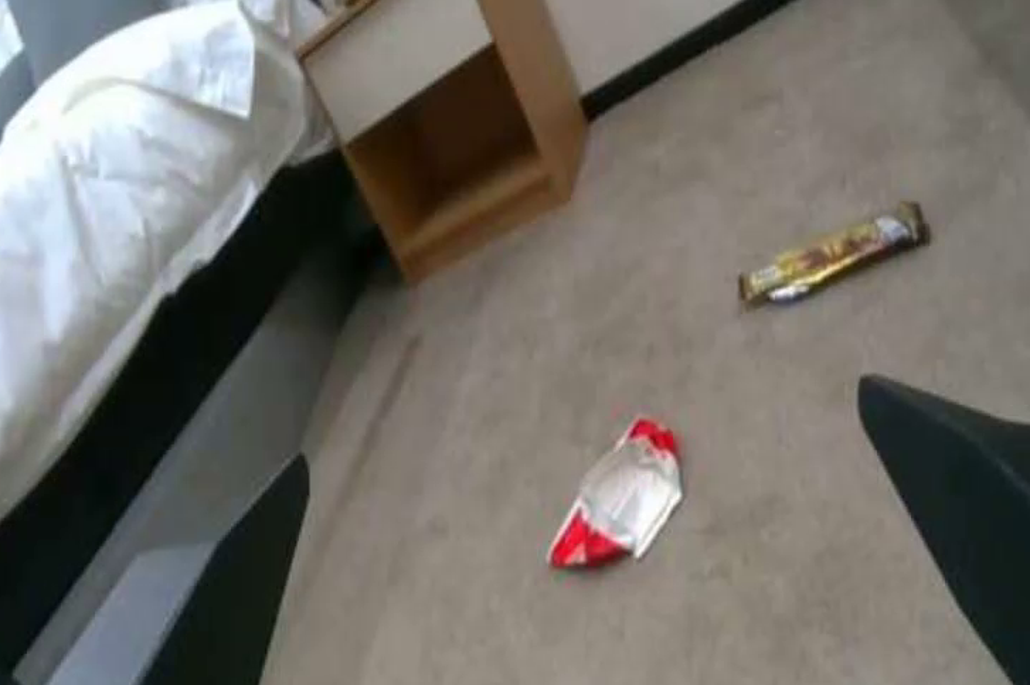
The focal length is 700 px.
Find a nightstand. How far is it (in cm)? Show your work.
Pixel: (439, 75)
Edge pixels: (341, 143), (556, 35)
Size in pixels = sqrt((556 - 341)^2 + (143 - 35)^2) = 241 px
Real size ≈ 48.2 cm
Distance = focal length * real size / size in pixels = 700 * 48.2 / 241 = 140.0 cm
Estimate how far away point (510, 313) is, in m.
1.167
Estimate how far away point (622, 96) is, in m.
1.567
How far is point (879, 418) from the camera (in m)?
0.122
